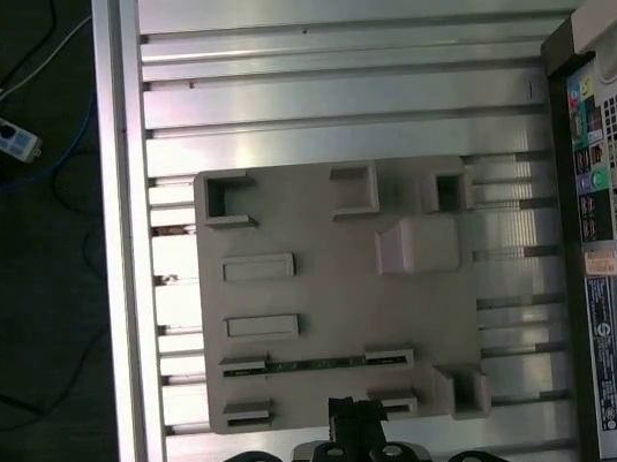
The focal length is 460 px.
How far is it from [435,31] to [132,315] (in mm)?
342

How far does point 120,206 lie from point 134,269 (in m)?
0.05

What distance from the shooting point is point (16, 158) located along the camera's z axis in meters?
1.21

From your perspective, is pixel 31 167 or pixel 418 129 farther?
pixel 31 167

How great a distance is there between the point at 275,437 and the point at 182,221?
0.616 ft

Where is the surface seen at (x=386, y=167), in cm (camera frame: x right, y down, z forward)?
(6.3, -5.1, 36.6)

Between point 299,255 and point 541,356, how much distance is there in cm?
21.5

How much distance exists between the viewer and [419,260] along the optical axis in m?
0.22

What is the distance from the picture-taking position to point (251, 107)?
1.242ft

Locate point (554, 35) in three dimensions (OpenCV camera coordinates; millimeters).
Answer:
(188, -150, 343)

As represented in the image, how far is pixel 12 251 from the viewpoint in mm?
1207

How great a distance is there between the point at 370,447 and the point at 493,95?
1.109 feet

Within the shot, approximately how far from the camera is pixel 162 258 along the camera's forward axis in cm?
37.0

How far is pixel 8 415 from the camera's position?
1180 mm

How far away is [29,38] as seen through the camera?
1.27 metres

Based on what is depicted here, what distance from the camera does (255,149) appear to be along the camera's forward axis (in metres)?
0.38

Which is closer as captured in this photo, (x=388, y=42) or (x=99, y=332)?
(x=388, y=42)

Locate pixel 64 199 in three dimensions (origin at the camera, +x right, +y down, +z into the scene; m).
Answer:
(-0.641, -0.081, 1.220)

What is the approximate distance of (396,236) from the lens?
0.817ft

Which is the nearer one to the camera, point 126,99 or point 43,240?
point 126,99

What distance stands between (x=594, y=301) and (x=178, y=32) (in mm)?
400
